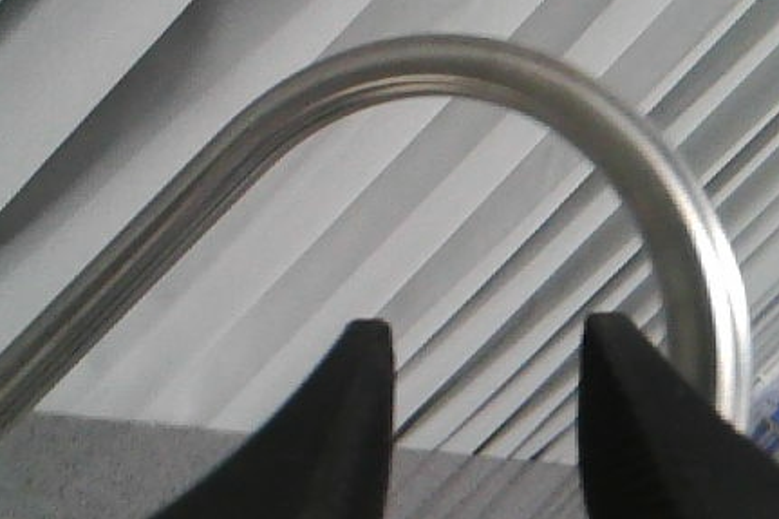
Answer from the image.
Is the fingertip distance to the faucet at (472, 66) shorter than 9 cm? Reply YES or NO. NO.
